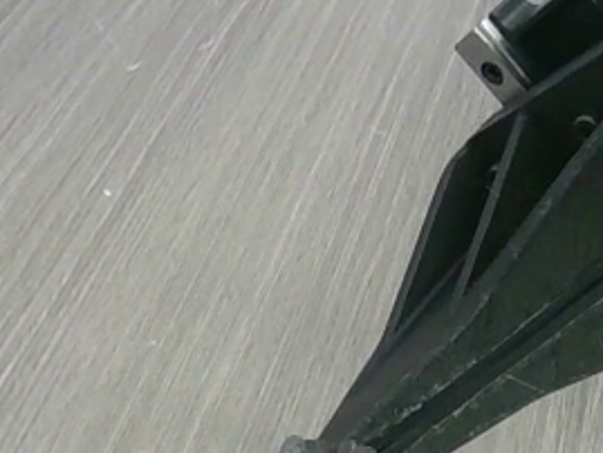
Input: nearer the camera? the point at 507,187 or the point at 292,198
Output: point at 507,187
Input: What distance is there between the point at 292,198 and the point at 478,276 (cm)? Just the number.
Output: 31
Input: How far off is the point at 527,86 from whoever took this picture (cm)? Just the number.
Output: 19
Input: Please tell me the depth of the point at 397,43 as seen from the camera. Give it in cm. Just the number.
Output: 58
